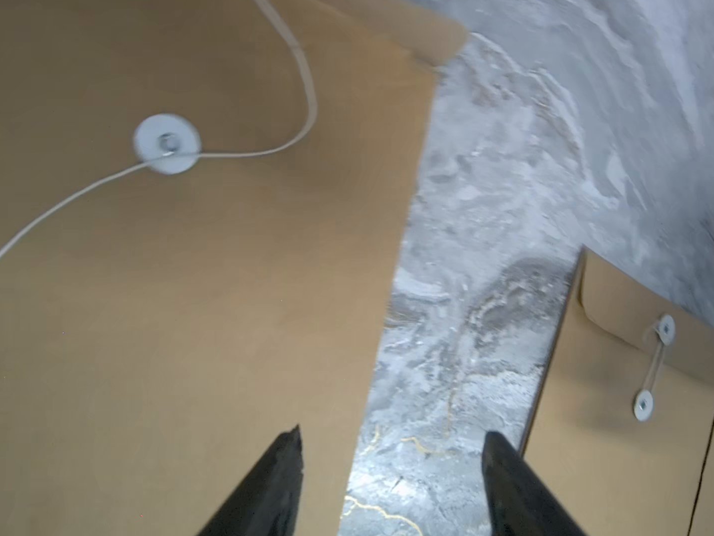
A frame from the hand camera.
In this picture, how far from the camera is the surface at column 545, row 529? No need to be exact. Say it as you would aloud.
Six centimetres.

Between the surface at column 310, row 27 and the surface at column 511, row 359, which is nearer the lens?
The surface at column 310, row 27.

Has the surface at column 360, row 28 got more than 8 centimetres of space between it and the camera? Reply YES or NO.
YES.

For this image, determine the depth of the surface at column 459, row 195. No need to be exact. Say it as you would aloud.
Twenty-one centimetres.

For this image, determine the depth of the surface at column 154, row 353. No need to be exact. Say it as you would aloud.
Seventeen centimetres.

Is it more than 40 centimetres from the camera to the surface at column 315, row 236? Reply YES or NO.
NO.

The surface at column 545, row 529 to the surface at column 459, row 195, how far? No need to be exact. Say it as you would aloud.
Seventeen centimetres.

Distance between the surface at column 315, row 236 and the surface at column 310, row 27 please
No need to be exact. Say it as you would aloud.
Ten centimetres.

